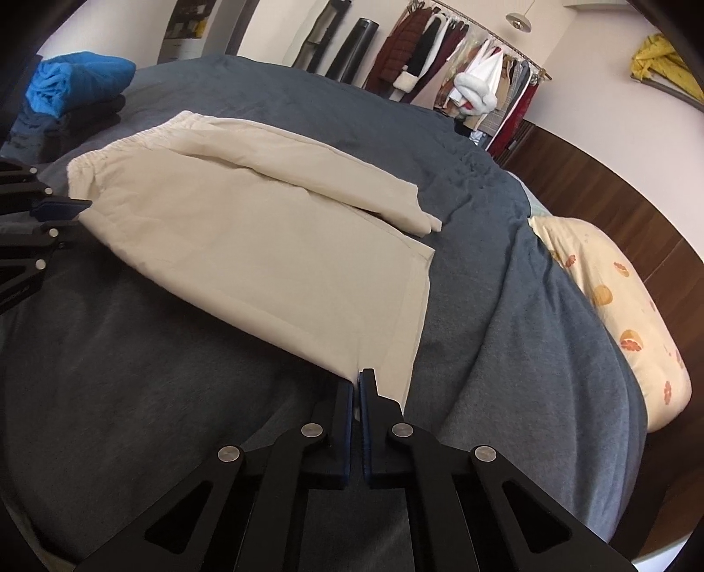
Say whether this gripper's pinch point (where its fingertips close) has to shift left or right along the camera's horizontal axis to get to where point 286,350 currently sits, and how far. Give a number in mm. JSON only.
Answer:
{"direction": "left", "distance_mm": 36}

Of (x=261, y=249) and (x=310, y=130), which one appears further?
(x=310, y=130)

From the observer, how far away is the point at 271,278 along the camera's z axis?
168 mm

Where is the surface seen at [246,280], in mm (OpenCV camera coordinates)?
(-67, -14, 157)

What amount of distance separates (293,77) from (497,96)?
110.2 cm

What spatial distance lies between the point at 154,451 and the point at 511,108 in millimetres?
1880

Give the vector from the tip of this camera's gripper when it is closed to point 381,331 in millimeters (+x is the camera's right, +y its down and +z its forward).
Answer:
(16, -17, 55)

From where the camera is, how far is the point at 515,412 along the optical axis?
168mm

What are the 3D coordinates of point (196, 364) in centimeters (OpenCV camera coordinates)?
(-7.9, 3.0, 11.6)

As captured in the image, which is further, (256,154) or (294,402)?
(256,154)

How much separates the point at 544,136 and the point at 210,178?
5.392ft

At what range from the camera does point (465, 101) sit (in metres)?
1.12

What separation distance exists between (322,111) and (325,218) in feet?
1.67

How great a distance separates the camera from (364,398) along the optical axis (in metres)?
0.10

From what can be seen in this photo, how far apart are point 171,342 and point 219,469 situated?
0.09 m

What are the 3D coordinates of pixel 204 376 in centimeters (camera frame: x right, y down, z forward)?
(-7.3, 3.5, 11.4)

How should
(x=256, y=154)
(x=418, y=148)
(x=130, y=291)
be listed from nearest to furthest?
(x=130, y=291), (x=256, y=154), (x=418, y=148)

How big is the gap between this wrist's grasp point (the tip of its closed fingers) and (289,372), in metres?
0.04

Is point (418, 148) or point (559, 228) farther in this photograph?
point (418, 148)

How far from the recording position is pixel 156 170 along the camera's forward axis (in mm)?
170

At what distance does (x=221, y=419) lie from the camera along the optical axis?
10.6 cm

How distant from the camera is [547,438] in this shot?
0.16 meters

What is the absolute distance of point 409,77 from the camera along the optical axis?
1.05 meters

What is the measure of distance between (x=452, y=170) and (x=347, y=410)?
2.417 ft

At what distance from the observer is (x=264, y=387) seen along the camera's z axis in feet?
0.41

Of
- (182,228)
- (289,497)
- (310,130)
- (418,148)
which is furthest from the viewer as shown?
(418,148)

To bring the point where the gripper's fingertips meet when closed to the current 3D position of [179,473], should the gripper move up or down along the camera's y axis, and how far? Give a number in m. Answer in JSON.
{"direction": "down", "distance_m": 0.039}
